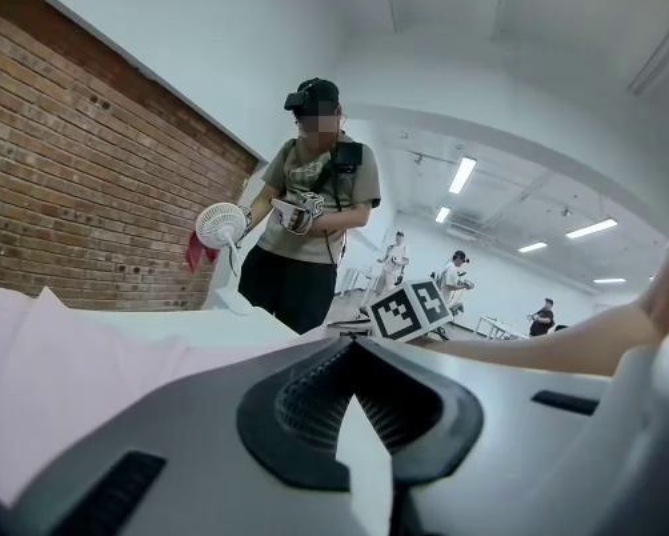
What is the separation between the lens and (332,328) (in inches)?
13.53

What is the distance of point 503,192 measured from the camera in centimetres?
282.2

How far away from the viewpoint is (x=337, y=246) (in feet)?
3.016

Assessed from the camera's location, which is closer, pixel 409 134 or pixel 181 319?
pixel 181 319

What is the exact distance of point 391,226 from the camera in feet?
18.401

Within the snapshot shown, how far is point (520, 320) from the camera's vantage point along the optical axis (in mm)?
4260

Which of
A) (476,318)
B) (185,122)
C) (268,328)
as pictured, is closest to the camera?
(268,328)

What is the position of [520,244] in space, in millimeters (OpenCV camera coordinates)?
(5065, -476, 4192)

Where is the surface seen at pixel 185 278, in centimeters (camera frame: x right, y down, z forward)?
(-108.4, 10.0, 131.9)

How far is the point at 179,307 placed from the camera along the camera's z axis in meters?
1.349

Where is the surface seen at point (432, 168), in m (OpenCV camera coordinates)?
(1.833, -1.837, 3.203)

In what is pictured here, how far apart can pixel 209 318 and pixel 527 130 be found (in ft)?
6.200

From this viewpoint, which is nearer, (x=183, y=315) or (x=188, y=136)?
(x=183, y=315)

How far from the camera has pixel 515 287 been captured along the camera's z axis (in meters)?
4.331

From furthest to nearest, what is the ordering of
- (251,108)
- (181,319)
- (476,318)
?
(476,318)
(251,108)
(181,319)

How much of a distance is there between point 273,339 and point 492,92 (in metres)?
1.937

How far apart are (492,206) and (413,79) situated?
369.4cm

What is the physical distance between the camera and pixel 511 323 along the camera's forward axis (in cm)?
435.9

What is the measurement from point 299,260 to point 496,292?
19.216 ft

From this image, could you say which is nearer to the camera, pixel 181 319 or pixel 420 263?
pixel 181 319

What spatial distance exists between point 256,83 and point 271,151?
1.640 ft

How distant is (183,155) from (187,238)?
0.542 metres

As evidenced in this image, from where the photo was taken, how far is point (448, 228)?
5000 mm
